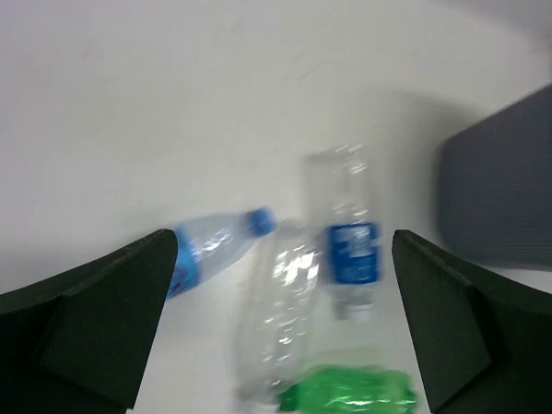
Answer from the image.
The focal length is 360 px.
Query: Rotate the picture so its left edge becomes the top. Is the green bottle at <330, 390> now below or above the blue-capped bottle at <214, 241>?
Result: below
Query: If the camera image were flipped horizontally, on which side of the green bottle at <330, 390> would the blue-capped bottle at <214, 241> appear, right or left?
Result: right
